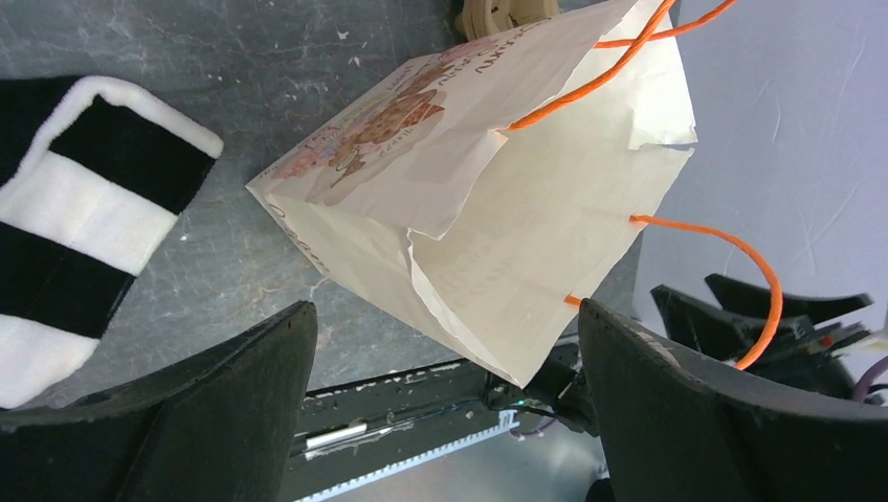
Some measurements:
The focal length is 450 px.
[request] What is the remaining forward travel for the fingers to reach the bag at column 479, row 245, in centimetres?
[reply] Roughly 15.0 centimetres
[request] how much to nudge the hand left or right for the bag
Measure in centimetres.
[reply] 2.5 centimetres to the right
